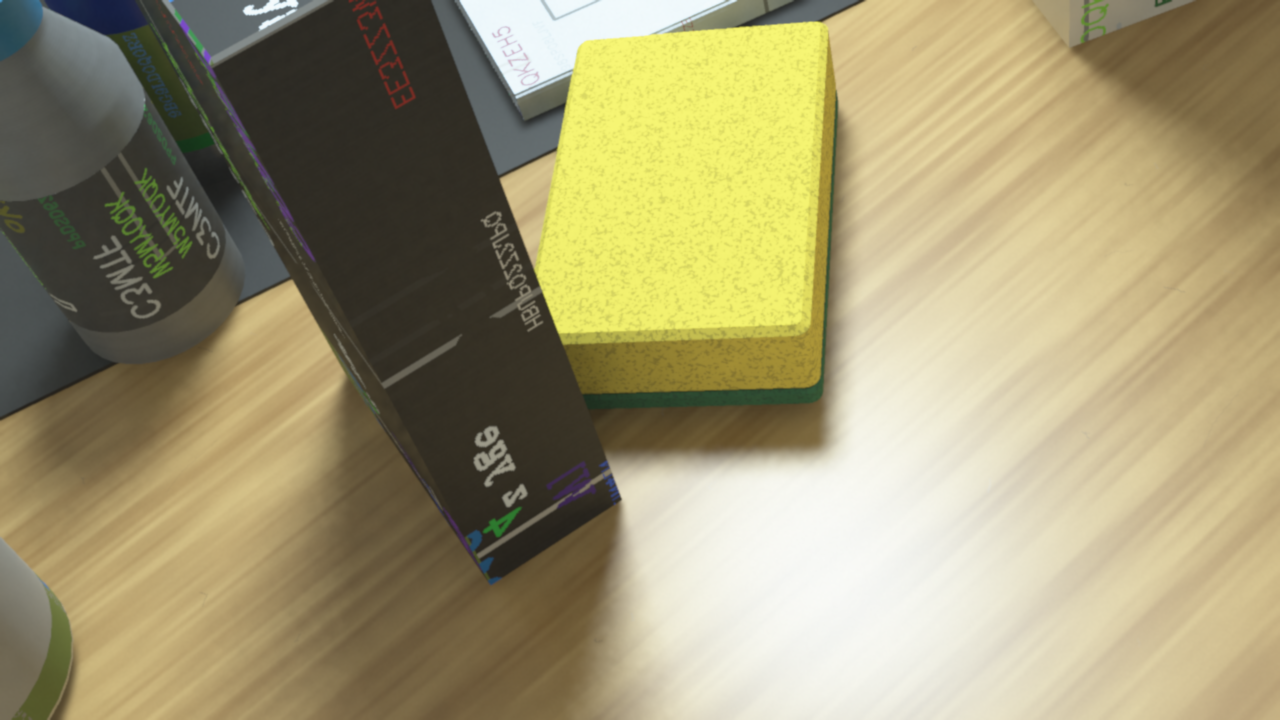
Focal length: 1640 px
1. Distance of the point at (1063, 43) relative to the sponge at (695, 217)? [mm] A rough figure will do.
137
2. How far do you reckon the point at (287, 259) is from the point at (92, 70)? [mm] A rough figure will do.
78
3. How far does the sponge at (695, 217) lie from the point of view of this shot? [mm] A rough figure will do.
425
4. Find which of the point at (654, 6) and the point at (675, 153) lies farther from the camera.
point at (654, 6)
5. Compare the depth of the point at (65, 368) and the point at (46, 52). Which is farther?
point at (65, 368)
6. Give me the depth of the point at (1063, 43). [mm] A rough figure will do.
483
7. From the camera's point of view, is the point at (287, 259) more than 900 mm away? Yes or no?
No.
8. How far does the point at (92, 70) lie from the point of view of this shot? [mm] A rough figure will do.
418
